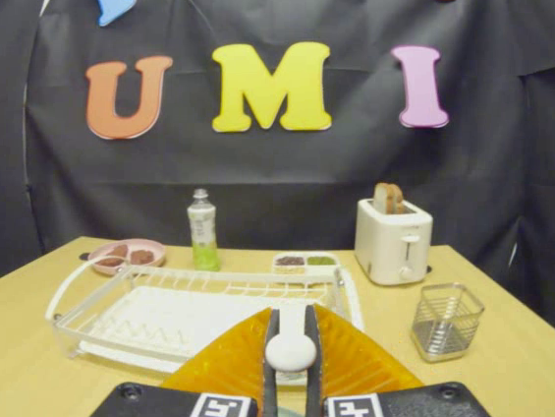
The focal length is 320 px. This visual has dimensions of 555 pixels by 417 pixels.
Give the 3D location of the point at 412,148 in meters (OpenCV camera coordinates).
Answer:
(0.406, -0.206, 0.881)

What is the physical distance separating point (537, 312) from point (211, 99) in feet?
4.324

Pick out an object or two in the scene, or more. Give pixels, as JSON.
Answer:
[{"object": "white spoon", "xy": [291, 345]}]

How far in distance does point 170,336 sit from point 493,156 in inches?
41.81

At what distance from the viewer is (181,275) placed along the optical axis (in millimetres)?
557

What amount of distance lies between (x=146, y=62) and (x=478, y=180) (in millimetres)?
1166

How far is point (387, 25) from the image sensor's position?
78.5cm

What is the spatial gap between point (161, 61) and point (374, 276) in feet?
3.004

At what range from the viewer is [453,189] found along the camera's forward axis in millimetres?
904

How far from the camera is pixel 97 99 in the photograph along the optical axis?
86.6cm

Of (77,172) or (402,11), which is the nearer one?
(402,11)

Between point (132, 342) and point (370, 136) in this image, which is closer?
point (132, 342)

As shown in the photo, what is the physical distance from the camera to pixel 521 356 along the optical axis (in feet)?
1.006

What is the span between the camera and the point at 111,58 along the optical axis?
2.737ft

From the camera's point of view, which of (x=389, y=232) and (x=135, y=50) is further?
(x=135, y=50)

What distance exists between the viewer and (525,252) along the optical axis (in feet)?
2.780

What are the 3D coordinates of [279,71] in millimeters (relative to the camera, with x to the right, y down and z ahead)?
(1, -456, 843)

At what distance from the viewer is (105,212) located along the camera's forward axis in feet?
3.101
